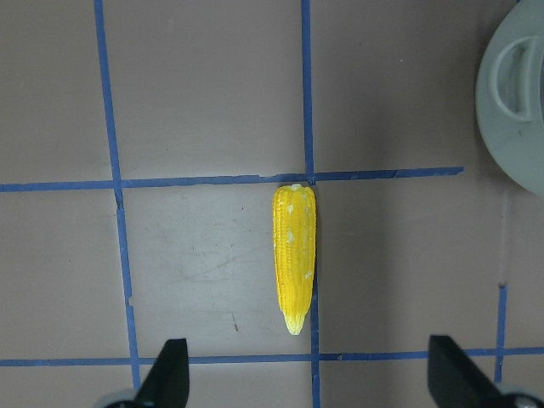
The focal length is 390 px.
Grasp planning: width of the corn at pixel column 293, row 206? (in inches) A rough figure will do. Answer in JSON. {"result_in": 2}
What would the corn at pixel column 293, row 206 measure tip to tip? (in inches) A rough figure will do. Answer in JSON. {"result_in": 7}
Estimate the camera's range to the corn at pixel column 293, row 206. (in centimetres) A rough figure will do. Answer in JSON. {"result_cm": 43}
